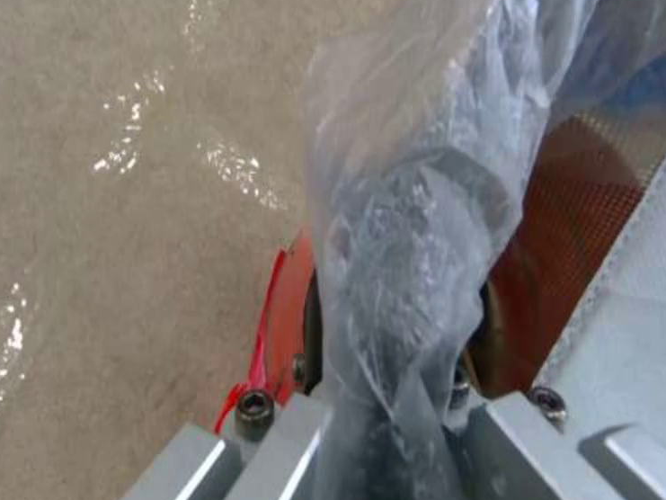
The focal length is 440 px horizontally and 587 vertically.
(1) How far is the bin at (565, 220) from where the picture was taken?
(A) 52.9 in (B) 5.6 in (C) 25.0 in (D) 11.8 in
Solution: B
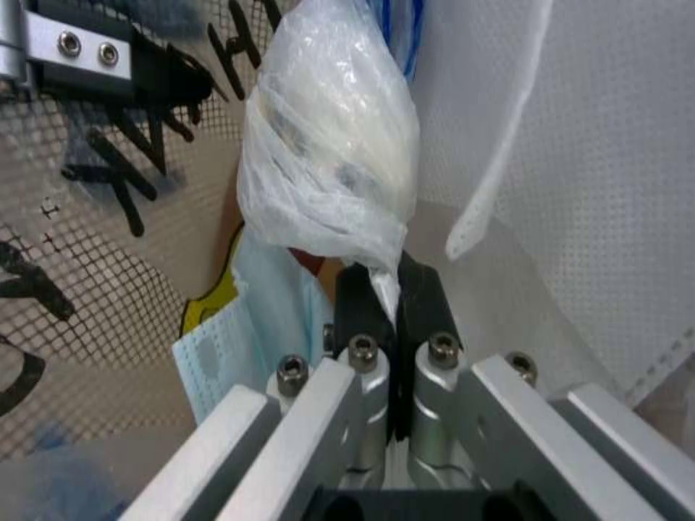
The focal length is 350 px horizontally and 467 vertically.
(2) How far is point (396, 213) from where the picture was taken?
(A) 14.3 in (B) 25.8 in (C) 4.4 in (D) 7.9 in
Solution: C
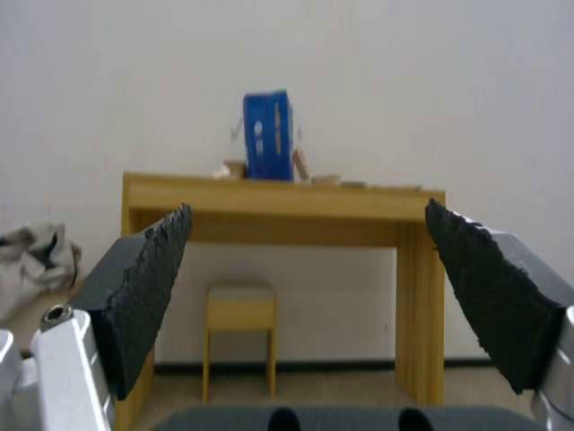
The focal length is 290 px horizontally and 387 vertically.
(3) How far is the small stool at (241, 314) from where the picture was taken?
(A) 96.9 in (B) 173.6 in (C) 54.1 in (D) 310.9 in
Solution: C
